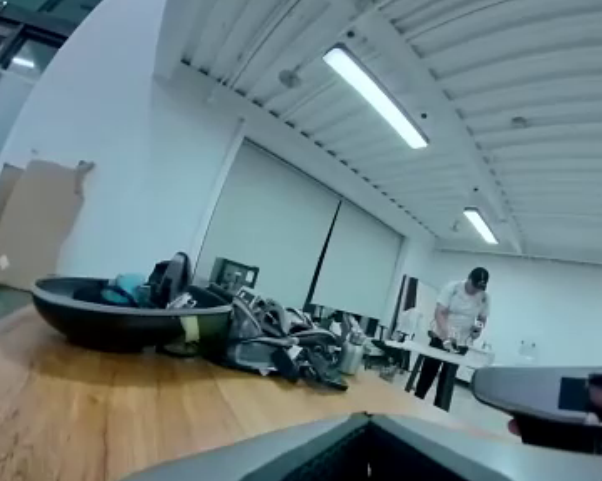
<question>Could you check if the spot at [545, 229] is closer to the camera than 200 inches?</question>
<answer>Yes</answer>
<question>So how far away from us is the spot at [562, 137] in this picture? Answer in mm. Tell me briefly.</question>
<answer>The camera sees the spot at [562, 137] at a depth of 1522 millimetres.</answer>
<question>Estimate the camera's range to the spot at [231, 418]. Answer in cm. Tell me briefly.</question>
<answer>From where the picture was taken, the spot at [231, 418] is about 34.0 centimetres away.</answer>
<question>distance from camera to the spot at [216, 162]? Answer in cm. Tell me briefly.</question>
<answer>The depth of the spot at [216, 162] is 300.6 centimetres.</answer>
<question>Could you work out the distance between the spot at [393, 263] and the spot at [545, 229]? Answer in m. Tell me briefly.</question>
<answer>The spot at [393, 263] and the spot at [545, 229] are 2.762 metres apart.</answer>
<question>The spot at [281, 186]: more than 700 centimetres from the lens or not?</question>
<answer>No</answer>
